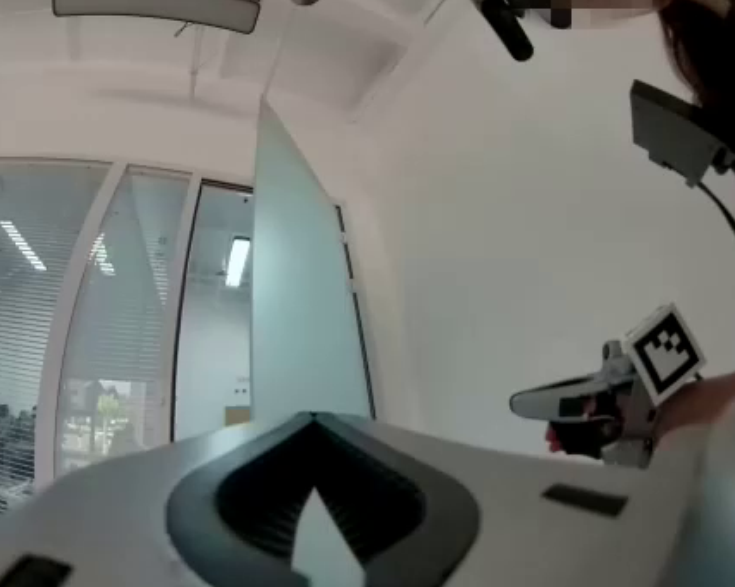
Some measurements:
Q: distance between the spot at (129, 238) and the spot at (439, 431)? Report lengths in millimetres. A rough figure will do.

It's about 1733 mm.

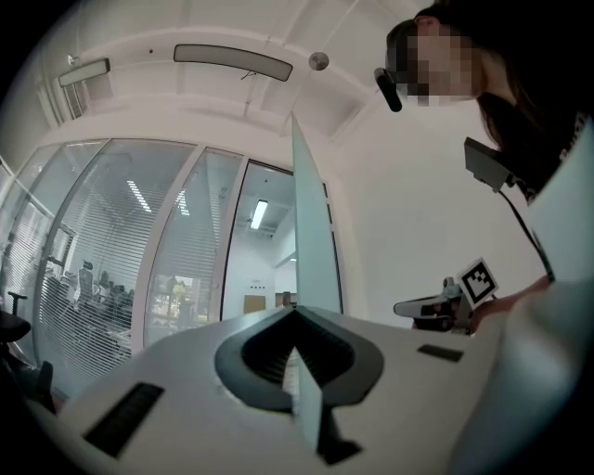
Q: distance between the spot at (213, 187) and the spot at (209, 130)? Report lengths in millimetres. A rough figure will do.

It's about 868 mm.

